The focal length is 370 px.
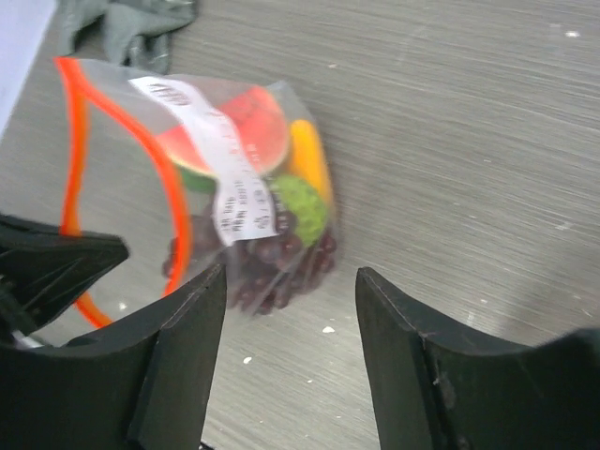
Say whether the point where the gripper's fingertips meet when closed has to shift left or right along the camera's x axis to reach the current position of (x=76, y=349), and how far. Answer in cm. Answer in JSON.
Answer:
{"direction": "left", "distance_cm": 3.7}

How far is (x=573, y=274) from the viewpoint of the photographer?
14.67 inches

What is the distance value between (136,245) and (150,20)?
30.0 cm

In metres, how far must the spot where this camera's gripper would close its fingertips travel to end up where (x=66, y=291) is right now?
0.19

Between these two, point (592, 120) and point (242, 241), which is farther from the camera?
point (592, 120)

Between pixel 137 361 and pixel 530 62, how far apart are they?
0.49 m

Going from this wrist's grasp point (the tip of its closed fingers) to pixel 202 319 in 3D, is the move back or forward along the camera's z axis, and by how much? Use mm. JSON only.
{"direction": "back", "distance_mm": 40}

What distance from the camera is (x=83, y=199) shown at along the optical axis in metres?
0.53

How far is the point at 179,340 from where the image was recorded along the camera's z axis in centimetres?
8.8

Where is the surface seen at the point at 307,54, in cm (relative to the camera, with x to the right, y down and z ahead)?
(1.7, -22.2, 46.6)

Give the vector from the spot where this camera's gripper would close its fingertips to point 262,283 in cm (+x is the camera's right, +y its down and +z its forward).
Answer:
(-2.6, 2.9, 17.2)

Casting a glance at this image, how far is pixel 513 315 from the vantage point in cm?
38.2

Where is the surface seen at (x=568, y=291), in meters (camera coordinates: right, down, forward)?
(0.279, 0.063, 0.372)

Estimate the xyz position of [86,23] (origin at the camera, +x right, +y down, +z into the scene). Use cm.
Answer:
(-28.6, -28.2, 50.0)

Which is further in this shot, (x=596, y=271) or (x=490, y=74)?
(x=490, y=74)

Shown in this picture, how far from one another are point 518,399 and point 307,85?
18.24 inches

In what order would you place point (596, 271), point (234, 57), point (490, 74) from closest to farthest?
point (596, 271)
point (490, 74)
point (234, 57)

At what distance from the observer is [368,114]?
0.44 meters

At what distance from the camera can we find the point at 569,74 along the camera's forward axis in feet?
1.28

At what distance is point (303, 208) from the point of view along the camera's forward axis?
0.31 metres

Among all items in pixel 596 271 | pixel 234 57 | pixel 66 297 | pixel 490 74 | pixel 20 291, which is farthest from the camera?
pixel 234 57

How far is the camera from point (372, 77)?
44.3 centimetres

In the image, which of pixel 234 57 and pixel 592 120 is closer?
pixel 592 120

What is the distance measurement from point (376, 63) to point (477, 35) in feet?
0.38

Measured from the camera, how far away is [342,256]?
43.0 centimetres

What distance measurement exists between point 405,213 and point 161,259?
315 millimetres

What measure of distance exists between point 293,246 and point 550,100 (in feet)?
1.07
